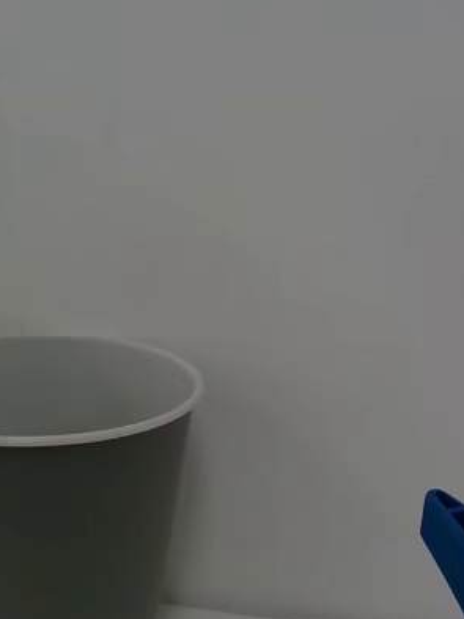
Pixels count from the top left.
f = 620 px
**Estimate depth: the surface at (252, 214). Measure in centimeters. No need to be exact. Answer in JSON.**
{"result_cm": 45}

**How far does the surface at (209, 523) lie from the point of view of this shot, in centimeters? No need to be exact. Answer in JSON.**
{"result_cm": 51}

**What's the distance from my viewpoint to the surface at (46, 198), in centimeters? No need to be exact. Answer in JSON.**
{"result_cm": 46}

